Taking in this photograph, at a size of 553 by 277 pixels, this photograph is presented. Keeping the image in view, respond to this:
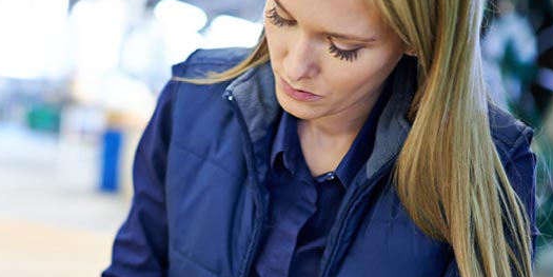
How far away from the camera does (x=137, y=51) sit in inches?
549

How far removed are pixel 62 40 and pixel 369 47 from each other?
14.0 m

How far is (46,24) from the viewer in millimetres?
13589

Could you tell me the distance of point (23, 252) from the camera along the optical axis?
5.21 feet

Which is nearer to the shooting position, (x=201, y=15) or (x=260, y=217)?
(x=260, y=217)

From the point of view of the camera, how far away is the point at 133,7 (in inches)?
514

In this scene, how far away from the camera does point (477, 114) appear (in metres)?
0.85

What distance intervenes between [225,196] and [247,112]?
0.11 meters

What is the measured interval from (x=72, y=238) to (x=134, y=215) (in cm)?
88

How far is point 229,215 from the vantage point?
3.08ft

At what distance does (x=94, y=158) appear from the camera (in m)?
9.08

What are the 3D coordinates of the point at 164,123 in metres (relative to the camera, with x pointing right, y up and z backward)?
(-0.15, 0.02, -1.01)

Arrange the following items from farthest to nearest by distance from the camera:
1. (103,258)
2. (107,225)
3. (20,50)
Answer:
(20,50) > (107,225) > (103,258)

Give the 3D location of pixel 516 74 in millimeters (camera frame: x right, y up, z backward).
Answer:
(1392, 371, -4586)

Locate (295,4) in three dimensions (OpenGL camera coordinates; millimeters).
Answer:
(18, 137, -781)

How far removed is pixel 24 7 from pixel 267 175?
42.7ft

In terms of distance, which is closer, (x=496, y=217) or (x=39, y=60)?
(x=496, y=217)

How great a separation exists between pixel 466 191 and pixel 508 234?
99 mm

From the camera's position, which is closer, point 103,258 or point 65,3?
point 103,258

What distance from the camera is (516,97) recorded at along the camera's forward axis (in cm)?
460

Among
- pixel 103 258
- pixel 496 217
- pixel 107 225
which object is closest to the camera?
pixel 496 217

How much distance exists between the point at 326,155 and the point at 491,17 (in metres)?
0.43

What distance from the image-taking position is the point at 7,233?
70.3 inches
